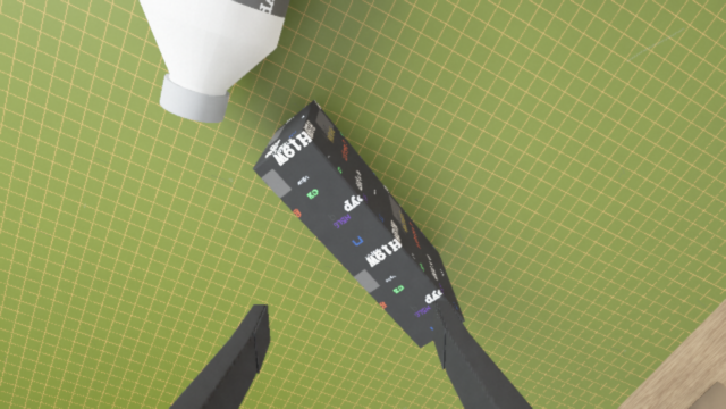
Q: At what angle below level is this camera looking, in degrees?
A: 66 deg
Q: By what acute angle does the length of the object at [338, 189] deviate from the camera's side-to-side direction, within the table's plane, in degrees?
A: 52 deg
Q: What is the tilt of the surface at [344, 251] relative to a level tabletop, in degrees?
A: 0 deg
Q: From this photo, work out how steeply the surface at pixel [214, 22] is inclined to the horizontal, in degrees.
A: 17 deg
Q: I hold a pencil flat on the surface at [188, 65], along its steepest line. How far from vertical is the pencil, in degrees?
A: 58 deg
